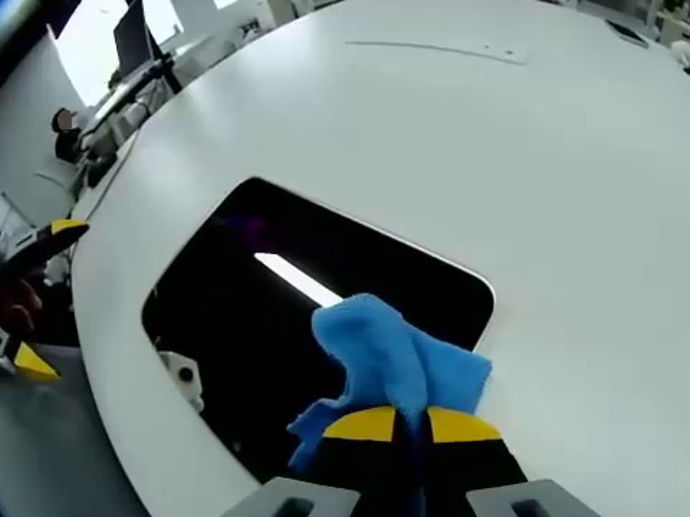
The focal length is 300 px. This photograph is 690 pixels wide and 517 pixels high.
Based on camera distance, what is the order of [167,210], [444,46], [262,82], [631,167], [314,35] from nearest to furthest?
[631,167] < [167,210] < [444,46] < [262,82] < [314,35]

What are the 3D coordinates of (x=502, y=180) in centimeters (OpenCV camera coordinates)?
(10.6, -5.6, 18.5)

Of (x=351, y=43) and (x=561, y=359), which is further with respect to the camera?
(x=351, y=43)

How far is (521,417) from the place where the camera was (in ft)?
0.36

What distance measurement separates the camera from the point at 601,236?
140 millimetres

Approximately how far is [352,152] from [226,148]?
0.17m

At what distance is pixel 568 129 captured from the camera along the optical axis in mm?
195

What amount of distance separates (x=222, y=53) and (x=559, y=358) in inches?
213.44

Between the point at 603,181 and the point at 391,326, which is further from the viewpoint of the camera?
the point at 603,181

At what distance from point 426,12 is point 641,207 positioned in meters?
0.60

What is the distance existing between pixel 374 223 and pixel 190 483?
215 mm

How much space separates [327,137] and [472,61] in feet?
0.71

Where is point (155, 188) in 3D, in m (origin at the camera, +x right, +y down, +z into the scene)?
(-0.253, -0.092, 0.338)

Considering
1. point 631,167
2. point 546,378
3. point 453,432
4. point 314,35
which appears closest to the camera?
point 453,432

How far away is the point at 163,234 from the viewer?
0.892ft

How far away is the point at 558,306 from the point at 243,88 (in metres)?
0.52

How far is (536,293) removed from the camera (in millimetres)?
139

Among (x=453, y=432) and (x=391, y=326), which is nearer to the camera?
(x=453, y=432)

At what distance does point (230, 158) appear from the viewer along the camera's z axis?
0.990ft

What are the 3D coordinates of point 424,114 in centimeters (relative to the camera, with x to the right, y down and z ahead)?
(6.7, -13.2, 24.7)

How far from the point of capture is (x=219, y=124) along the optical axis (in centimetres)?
37.3

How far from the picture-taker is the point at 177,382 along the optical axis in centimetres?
17.3

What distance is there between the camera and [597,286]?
5.02 inches
